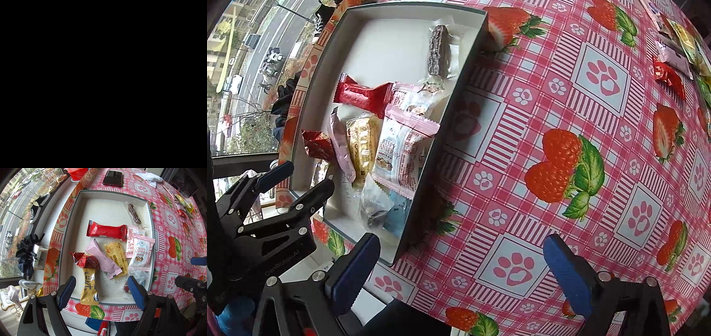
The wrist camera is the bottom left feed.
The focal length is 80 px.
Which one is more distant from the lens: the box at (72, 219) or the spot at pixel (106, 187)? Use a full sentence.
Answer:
In terms of distance to the camera, between the box at (72, 219) and the spot at pixel (106, 187) the larger belongs to the spot at pixel (106, 187).
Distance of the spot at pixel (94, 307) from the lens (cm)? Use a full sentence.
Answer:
From the lens, the spot at pixel (94, 307) is about 17.9 cm away.
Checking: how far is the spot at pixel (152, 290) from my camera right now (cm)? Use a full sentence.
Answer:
The spot at pixel (152, 290) has a depth from the camera of 17.8 cm.
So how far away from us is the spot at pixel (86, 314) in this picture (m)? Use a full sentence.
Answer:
Seen from the camera, the spot at pixel (86, 314) lies at a depth of 0.175 m.
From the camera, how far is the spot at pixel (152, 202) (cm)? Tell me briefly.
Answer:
The spot at pixel (152, 202) sits 20.5 cm from the camera.
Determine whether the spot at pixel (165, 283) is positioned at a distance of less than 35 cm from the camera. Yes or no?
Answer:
yes
